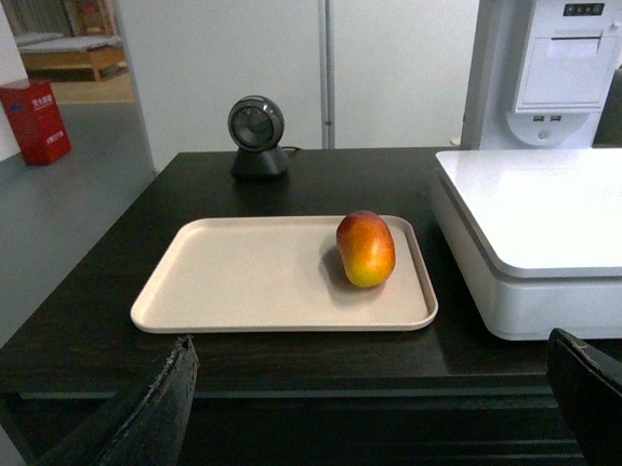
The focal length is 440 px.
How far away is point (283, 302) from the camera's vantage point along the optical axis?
449 millimetres

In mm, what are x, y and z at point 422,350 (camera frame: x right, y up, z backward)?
(100, -106, -381)

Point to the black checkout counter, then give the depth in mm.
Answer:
(300,356), 387 mm

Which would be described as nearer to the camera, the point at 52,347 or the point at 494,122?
the point at 52,347

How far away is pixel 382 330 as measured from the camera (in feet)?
1.318

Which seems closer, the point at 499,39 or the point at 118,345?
the point at 118,345

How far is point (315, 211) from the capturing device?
0.632 metres

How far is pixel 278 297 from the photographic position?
0.455m

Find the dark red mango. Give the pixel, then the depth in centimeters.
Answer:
(365, 250), 43.9 centimeters

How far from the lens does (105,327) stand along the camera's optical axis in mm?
434

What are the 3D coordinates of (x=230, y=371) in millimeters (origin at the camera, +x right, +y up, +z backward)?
(-69, -121, -378)

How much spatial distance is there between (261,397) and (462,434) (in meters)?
0.178

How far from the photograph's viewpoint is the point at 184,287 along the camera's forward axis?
1.577ft

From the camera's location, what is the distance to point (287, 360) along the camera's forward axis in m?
0.383

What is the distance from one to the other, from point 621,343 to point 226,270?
399mm

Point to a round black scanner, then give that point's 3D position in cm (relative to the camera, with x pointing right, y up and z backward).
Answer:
(256, 135), at (-8.8, 16.0, -72.5)

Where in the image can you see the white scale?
(565, 210)

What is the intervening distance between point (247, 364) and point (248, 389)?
0.023 m

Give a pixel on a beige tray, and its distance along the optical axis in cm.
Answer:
(246, 275), 49.5 cm

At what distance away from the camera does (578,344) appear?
0.284 ft

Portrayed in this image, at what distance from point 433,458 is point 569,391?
1.135ft

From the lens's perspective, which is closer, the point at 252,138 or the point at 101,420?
the point at 101,420
